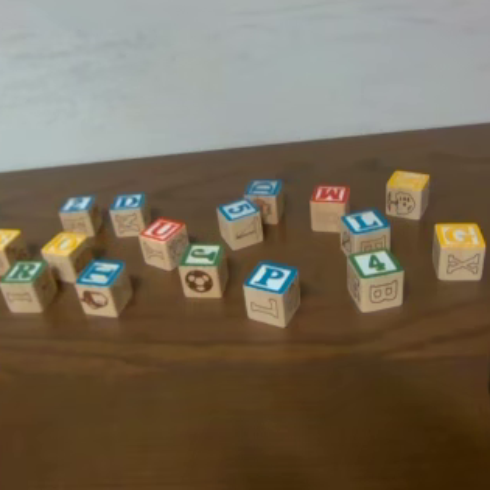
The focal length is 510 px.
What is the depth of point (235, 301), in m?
0.38
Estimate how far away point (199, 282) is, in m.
0.38
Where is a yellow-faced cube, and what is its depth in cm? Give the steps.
Position in the image: (406, 192)
Opposite edges: (407, 171), (407, 218)
Apparent span = 218 - 171 = 47 px
True span ≈ 4.1 cm
Depth = focal length · true span / apparent span = 510 · 4.1 / 47 = 44.5 cm
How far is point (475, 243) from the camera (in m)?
0.35
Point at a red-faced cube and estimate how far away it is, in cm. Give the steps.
Position in the image: (165, 235)
Opposite edges: (155, 264), (170, 220)
Apparent span = √((170 - 155)² + (264 - 220)²) = 46 px
True span ≈ 3.9 cm
Depth = focal length · true span / apparent span = 510 · 3.9 / 46 = 43.2 cm
